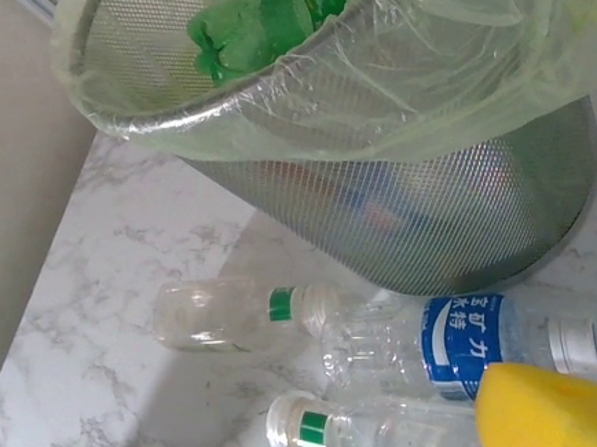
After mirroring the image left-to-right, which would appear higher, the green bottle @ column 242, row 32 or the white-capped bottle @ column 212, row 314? the green bottle
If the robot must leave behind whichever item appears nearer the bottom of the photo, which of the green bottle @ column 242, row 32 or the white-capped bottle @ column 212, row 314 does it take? the green bottle
